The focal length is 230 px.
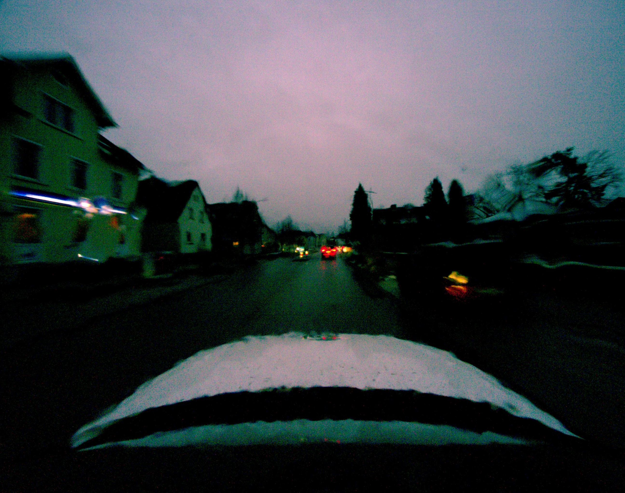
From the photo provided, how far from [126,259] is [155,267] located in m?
5.88

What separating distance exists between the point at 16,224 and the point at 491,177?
2027cm

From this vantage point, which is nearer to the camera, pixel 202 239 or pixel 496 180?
pixel 496 180

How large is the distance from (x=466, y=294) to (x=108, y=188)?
2250 cm

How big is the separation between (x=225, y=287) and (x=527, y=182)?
54.2 metres

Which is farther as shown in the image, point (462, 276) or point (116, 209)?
point (116, 209)

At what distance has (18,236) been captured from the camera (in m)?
11.8

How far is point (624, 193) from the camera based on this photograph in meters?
4.95

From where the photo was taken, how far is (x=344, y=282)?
31.4 feet

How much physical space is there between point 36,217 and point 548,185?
70540mm

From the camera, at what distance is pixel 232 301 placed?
23.1 ft

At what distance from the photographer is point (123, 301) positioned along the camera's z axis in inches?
303

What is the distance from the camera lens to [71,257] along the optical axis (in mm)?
12375

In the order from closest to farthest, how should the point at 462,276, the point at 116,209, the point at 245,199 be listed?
1. the point at 462,276
2. the point at 116,209
3. the point at 245,199

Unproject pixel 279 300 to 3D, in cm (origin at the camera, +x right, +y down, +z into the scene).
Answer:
(-112, 165, 702)

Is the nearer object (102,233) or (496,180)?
(496,180)

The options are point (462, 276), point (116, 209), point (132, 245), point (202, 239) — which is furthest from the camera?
point (202, 239)

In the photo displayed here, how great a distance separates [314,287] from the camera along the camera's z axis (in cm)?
877

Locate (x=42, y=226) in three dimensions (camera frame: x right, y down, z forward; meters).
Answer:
(-15.13, -1.02, 12.90)

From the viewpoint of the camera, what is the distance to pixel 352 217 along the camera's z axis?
38997 mm

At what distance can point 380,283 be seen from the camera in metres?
8.83

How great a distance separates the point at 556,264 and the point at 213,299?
392 inches

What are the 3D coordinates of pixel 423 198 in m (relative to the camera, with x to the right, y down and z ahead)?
(22.75, -9.84, 49.82)
